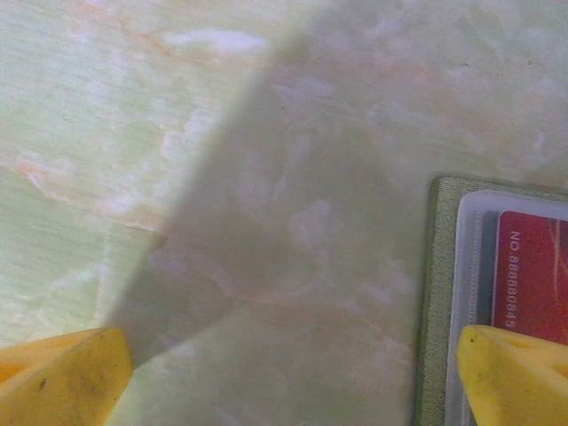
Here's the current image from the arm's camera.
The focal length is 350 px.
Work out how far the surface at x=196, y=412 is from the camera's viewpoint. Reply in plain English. I'd say 9.4 cm.
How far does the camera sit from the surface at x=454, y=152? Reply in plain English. About 11.3 cm from the camera.
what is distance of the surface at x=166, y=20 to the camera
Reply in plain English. It's 10.5 cm away.
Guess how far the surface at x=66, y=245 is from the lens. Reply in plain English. About 9.4 cm from the camera.
